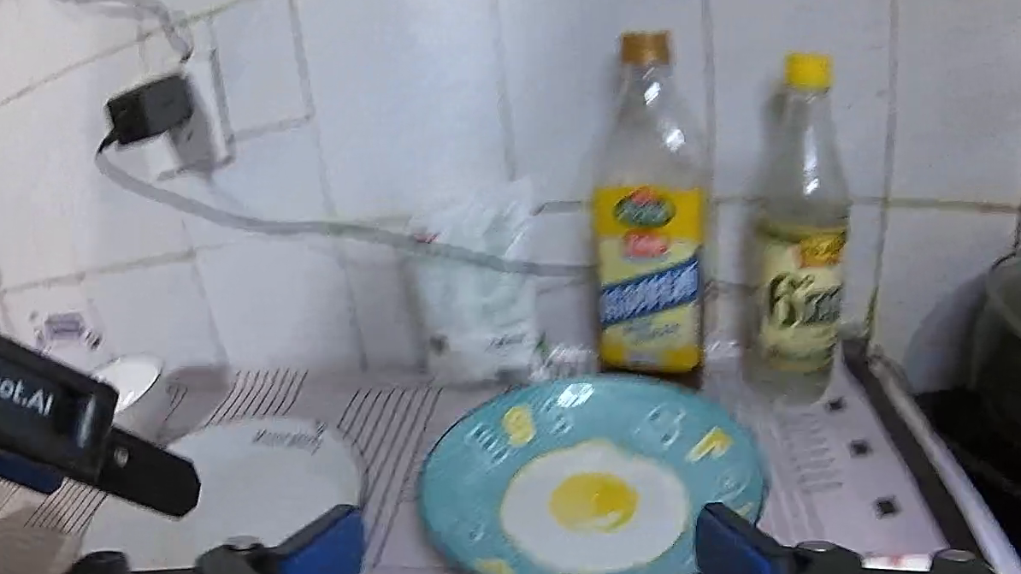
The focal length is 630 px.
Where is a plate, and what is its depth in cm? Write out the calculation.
Pixel: (568, 490)
Opposite edges: (420, 489), (767, 489)
Apparent size = 767 − 420 = 347 px
Actual size ≈ 19.8 cm
Distance from the camera = focal length × actual size / apparent size = 630 × 19.8 / 347 = 35.9 cm
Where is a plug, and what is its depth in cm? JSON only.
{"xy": [154, 108], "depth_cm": 38.0}
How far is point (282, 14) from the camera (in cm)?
40.4
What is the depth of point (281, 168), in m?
0.47
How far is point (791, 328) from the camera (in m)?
0.42
